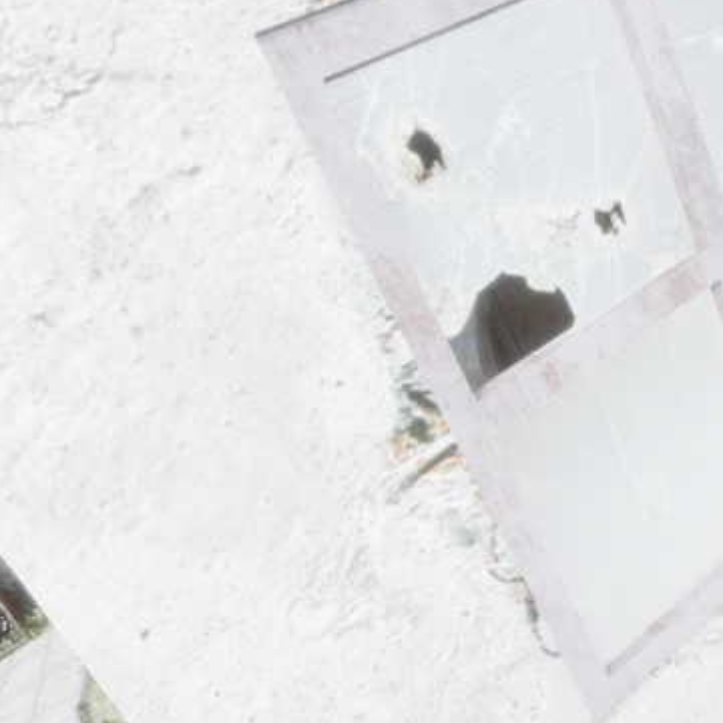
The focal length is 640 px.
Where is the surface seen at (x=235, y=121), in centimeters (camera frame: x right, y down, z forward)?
(-32, -62, 179)

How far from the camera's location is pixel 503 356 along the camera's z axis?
32.0 ft

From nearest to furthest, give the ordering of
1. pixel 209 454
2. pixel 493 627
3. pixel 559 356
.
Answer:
pixel 209 454 → pixel 493 627 → pixel 559 356

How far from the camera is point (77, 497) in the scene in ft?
5.25

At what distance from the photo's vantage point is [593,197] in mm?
9981

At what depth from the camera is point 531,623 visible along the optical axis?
2.07 metres

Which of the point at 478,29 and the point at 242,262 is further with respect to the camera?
the point at 478,29

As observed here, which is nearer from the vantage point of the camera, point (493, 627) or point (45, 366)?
point (45, 366)

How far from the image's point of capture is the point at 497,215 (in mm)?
12864

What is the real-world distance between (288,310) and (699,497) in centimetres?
756

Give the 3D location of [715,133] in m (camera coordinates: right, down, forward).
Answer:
(7.45, -4.68, 13.87)

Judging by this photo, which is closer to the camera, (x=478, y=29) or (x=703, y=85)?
(x=478, y=29)

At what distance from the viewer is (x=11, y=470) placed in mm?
1552

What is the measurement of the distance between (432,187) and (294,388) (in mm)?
21835

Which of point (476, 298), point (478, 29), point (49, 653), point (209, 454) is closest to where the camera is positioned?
point (209, 454)

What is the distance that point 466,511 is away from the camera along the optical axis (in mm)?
2000

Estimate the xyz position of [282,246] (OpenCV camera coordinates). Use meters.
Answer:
(-0.21, -0.30, 1.82)

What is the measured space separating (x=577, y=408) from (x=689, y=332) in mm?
2785

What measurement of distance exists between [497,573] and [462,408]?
56cm

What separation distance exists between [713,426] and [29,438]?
31.7ft

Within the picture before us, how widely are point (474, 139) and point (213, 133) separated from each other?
23.1 m

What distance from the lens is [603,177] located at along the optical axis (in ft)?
55.8

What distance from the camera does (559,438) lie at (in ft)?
31.1
